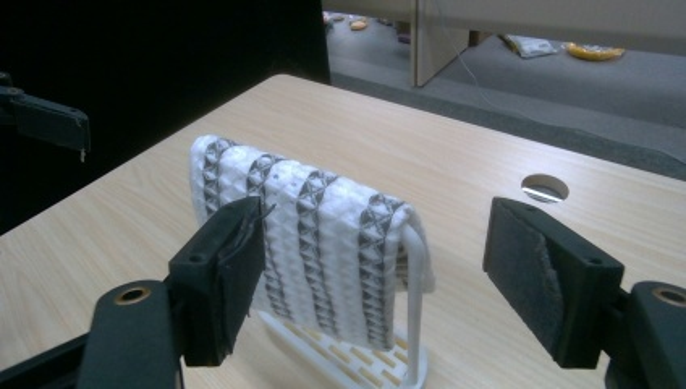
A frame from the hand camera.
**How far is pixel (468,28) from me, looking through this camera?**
Pixel (468,28) sits about 1.516 m away.

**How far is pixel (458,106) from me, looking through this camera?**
Pixel (458,106) sits about 1.645 m away.

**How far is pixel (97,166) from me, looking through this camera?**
Pixel (97,166) sits about 1.029 m away.

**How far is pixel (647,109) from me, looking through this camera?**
Pixel (647,109) sits about 1.455 m away.

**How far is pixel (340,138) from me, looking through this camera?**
Pixel (340,138) sits about 0.530 m away.

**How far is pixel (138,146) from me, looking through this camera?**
Pixel (138,146) sits about 1.121 m away.

